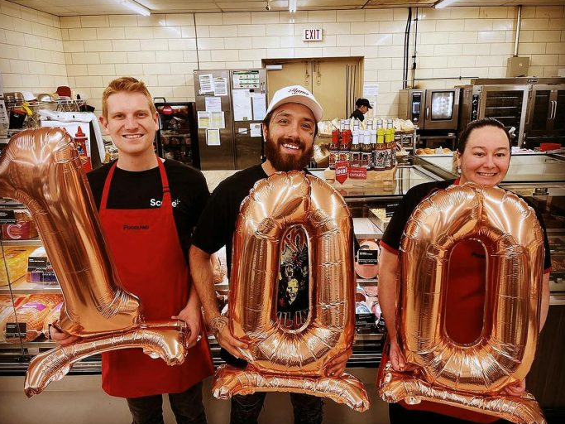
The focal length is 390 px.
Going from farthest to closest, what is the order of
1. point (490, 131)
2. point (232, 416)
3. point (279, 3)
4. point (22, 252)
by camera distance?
point (279, 3)
point (22, 252)
point (232, 416)
point (490, 131)

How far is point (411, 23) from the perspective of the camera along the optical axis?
6588 mm

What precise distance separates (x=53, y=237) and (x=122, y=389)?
756 millimetres

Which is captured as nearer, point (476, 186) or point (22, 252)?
point (476, 186)

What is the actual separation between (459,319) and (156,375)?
108 centimetres

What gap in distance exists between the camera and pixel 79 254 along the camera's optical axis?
3.33 feet

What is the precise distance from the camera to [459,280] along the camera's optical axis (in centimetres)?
121

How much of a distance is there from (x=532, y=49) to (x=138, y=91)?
762 centimetres

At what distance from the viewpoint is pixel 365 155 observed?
2.07 m

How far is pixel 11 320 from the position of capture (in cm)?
188

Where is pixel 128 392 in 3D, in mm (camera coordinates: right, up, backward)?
(-574, -671, -1457)

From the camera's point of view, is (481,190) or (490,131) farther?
(490,131)

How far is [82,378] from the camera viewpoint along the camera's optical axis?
1858 millimetres

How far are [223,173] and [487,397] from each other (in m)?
2.09

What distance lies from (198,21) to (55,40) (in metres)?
2.43

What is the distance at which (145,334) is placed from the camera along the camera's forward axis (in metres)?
1.12

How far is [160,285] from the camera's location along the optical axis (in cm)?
140

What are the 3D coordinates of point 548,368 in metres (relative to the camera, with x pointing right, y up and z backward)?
(1.37, -0.81, -2.01)

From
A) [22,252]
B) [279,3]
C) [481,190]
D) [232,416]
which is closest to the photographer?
[481,190]

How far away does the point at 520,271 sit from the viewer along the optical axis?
3.06 ft

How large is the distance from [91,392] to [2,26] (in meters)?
5.68

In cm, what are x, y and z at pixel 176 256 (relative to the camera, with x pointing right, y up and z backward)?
(-38, -16, -141)

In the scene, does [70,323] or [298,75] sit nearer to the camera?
[70,323]
